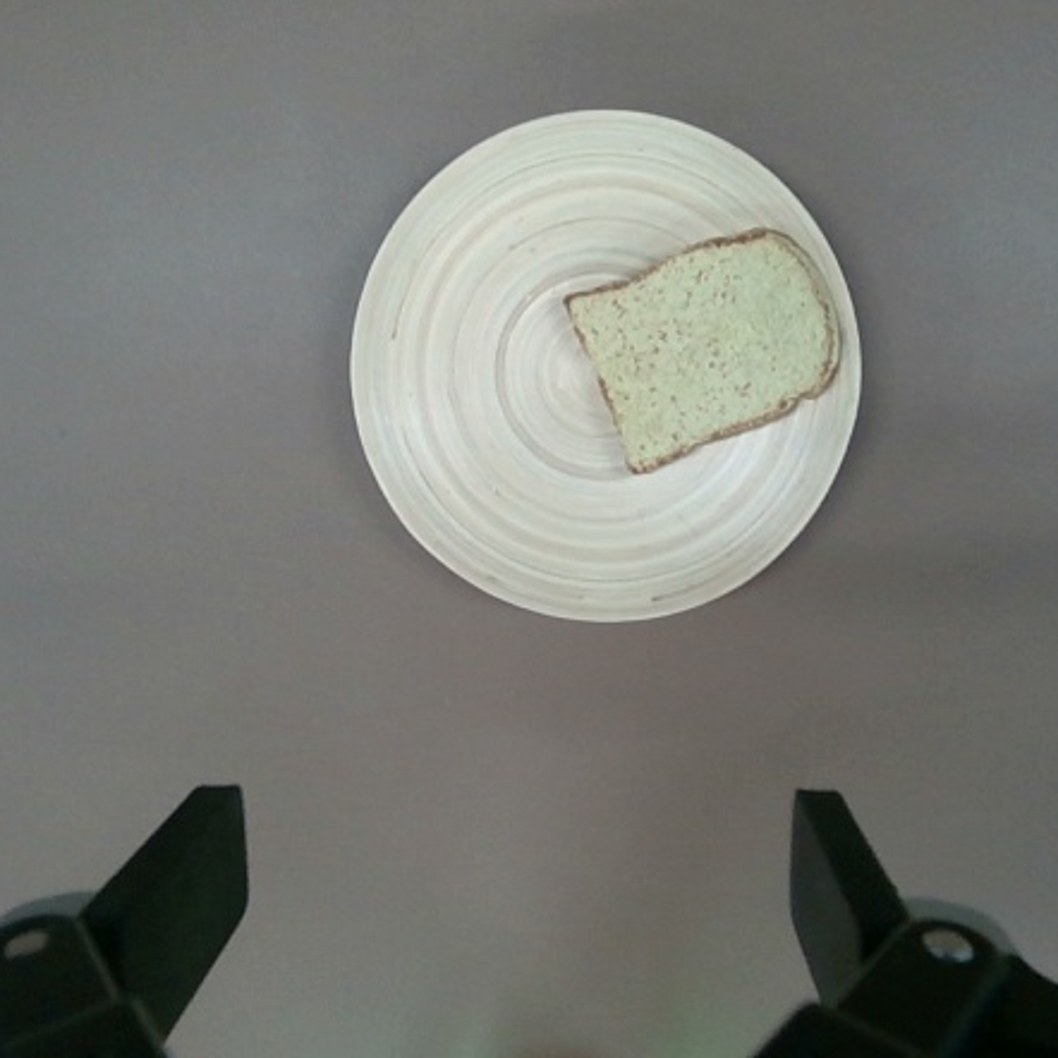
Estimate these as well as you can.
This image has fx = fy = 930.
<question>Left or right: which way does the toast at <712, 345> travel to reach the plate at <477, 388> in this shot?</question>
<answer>left</answer>
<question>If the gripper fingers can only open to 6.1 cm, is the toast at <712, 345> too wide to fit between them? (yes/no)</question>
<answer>yes</answer>
